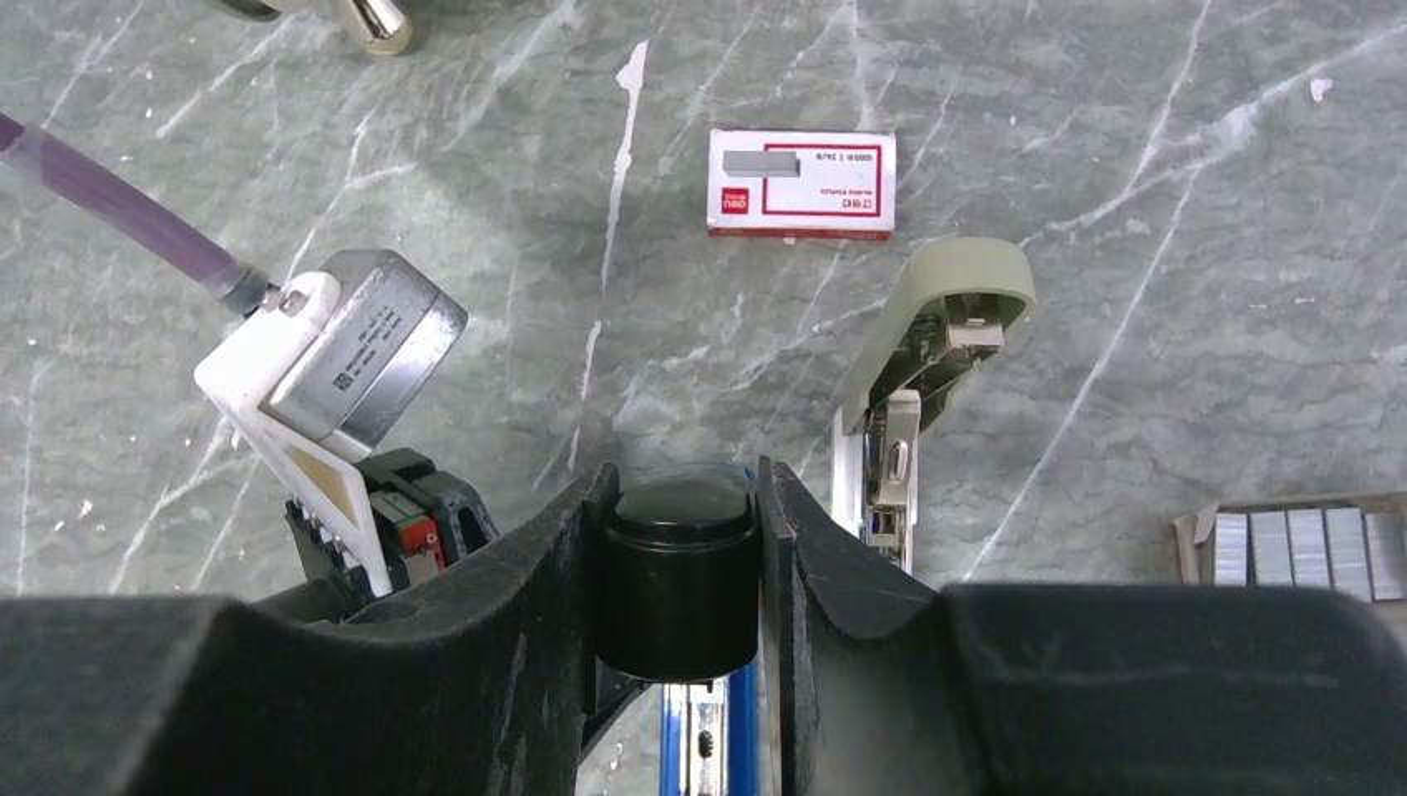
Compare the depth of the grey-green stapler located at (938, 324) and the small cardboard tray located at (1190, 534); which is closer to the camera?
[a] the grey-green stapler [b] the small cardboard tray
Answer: [a]
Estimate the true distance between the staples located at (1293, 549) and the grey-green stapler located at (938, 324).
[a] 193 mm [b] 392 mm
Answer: [a]
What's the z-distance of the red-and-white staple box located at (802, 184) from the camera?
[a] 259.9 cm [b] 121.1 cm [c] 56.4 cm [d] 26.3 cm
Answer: [d]
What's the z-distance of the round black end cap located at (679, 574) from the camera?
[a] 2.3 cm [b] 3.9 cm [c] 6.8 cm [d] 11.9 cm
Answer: [d]
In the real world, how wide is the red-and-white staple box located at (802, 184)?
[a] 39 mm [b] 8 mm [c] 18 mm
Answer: [a]
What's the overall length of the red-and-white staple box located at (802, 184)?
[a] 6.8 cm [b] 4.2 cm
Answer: [a]
